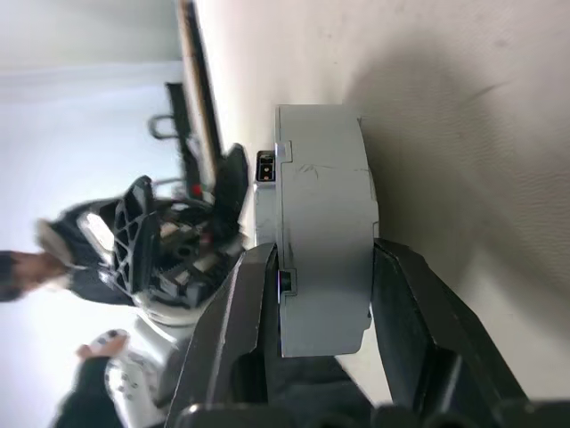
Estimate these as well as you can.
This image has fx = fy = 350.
Q: Range to pixel (495, 139) in inches?
A: 3.3
Q: Judging from the image, how far is pixel (326, 277) from pixel (448, 162) in inches?
A: 2.0
Q: What is the true 3D distance from pixel (495, 139) to pixel (439, 325) in inches?
A: 1.9
